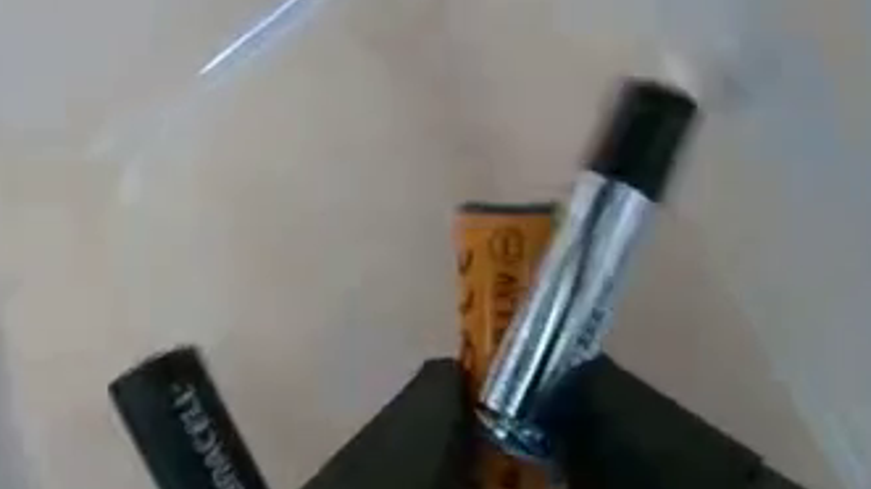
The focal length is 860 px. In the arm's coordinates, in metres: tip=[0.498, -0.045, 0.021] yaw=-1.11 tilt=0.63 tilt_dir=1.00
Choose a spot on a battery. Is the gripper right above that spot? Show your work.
Battery: at (564, 319)
Spot straight below the gripper: (524, 399)
Offset right in the image ≈ 0.008 m
Offset up in the image ≈ 0.008 m
Image right, in the arm's axes = (cos(yaw), sin(yaw)) = (cos(-1.11), sin(-1.11)) = (0.445, -0.896)
Image up, in the arm's axes = (-sin(yaw), cos(yaw)) = (0.896, 0.445)
Move = offset right × image right + offset up × image up = 0.008 × (0.445, -0.896) + 0.008 × (0.896, 0.445) = (0.011, -0.004) m
Goal = tip + move = (0.498, -0.045) + (0.011, -0.004) = (0.509, -0.049) m
Distance to move = √(0.011² + (-0.004)²) = 0.012 m
Lined up (within 0.02 m)? 0.012 < 0.02, so yes
